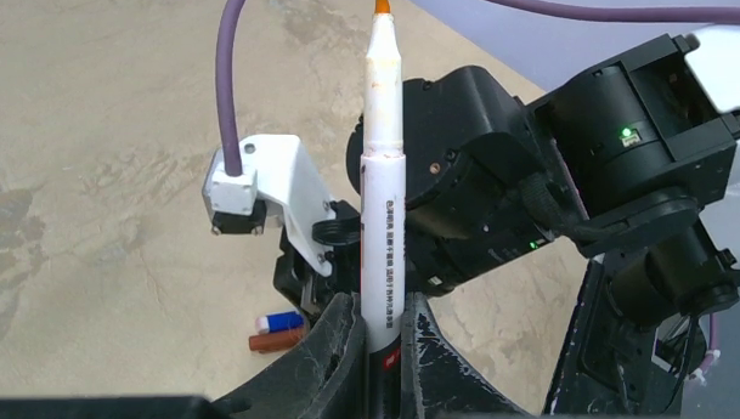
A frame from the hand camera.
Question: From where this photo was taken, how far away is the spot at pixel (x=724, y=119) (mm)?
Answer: approx. 203 mm

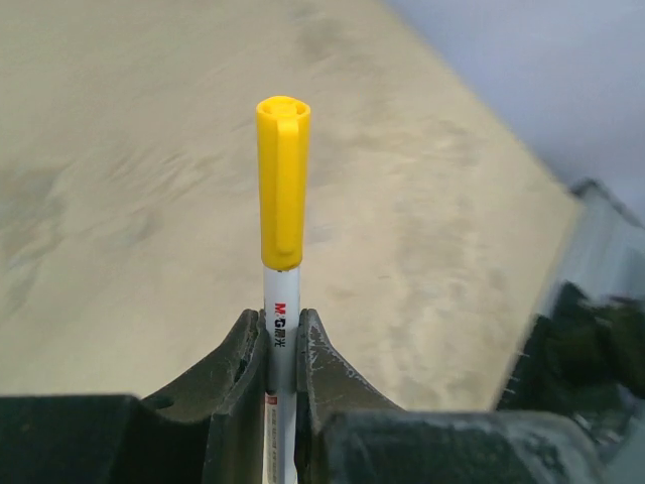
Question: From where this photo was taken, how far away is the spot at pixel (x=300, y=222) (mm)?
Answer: approx. 109 mm

